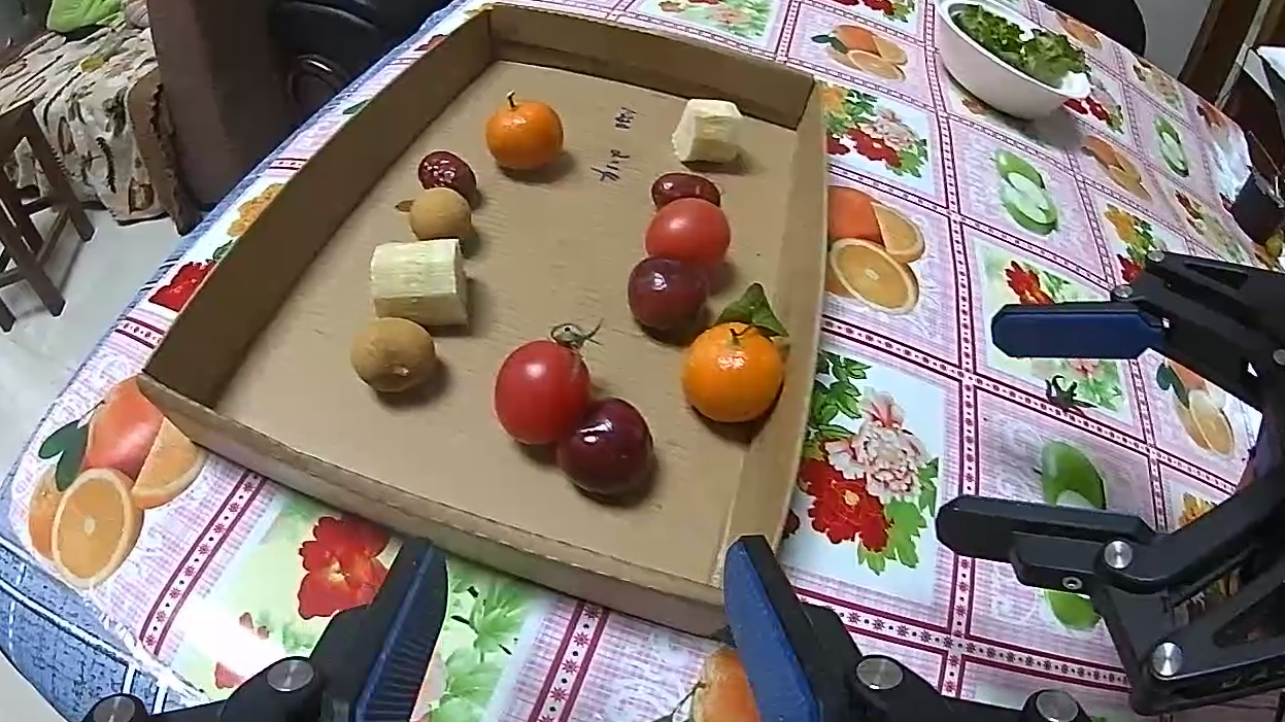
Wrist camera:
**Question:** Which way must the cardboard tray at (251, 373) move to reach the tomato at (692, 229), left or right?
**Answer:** Right

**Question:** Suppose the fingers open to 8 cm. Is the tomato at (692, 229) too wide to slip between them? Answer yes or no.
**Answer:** No

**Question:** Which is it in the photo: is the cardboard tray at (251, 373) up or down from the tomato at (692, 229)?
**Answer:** Down

